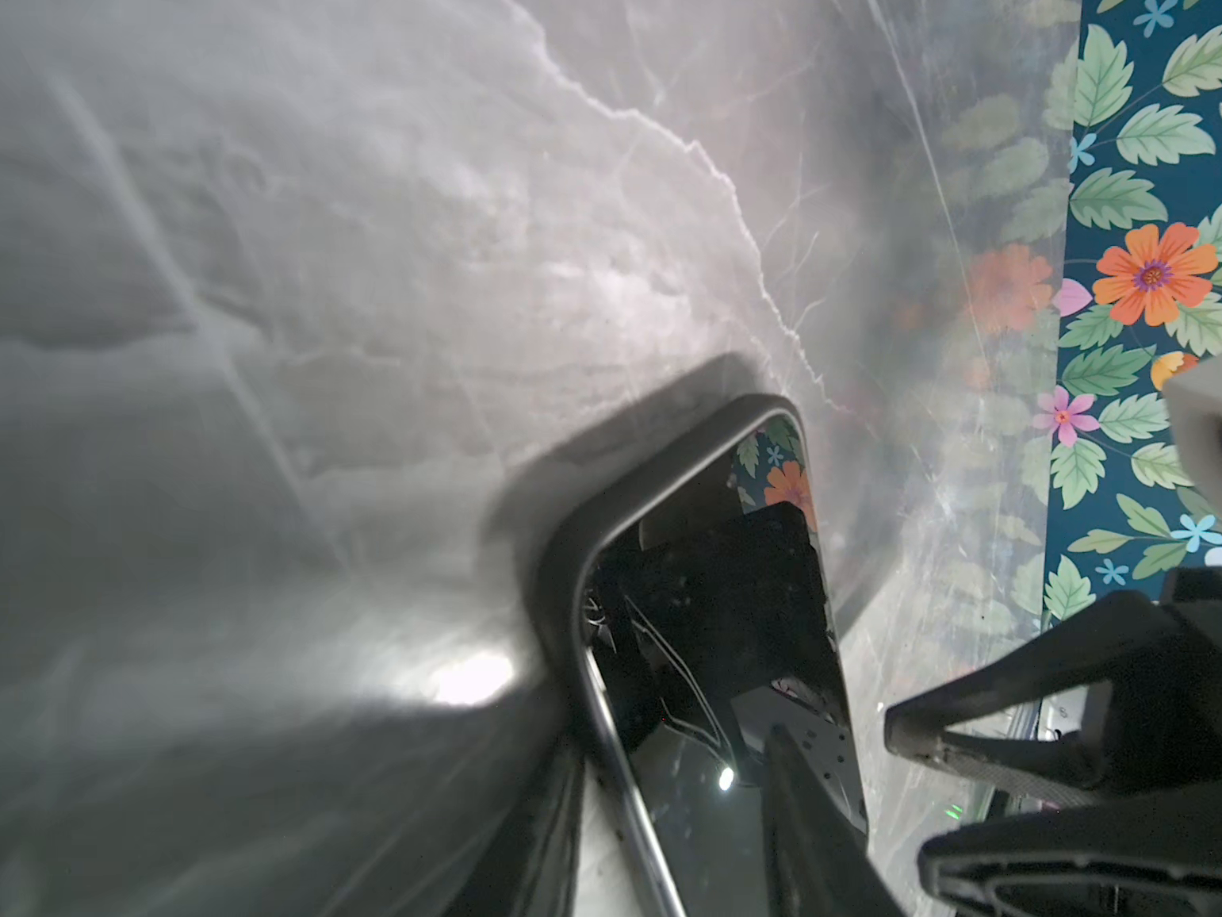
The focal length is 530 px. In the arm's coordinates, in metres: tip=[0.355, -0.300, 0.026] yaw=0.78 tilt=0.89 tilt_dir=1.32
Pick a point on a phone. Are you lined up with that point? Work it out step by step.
Phone: at (710, 632)
Where the gripper would land if lowered straight down: (634, 740)
Offset right in the image ≈ 0.020 m
Offset up in the image ≈ 0.015 m
Image right, in the arm's axes = (cos(yaw), sin(yaw)) = (cos(0.78), sin(0.78)) = (0.711, 0.703)
Image up, in the arm's axes = (-sin(yaw), cos(yaw)) = (-0.703, 0.711)
Move = offset right × image right + offset up × image up = 0.020 × (0.711, 0.703) + 0.015 × (-0.703, 0.711) = (0.004, 0.025) m
New position = tip + move = (0.355, -0.300) + (0.004, 0.025) = (0.359, -0.275) m
Distance to move = √(0.004² + 0.025²) = 0.025 m
Lined up (within 0.02 m)? 0.025 ≥ 0.02, so no
